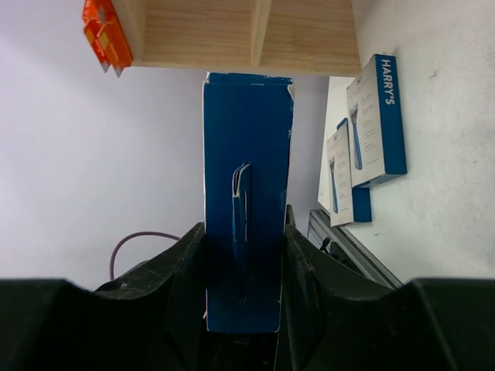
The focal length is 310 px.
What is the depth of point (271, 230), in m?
0.123
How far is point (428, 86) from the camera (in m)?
0.388
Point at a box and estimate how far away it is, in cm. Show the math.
Pixel: (373, 100)
Edge pixels: (369, 62), (380, 183)
Apparent span = √((380 − 369)² + (183 − 62)²) = 121 px
Real span ≈ 19.3 cm
Distance from the camera = focal length × real span / apparent span = 310 × 19.3 / 121 = 49.4 cm
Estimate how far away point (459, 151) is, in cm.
33.5
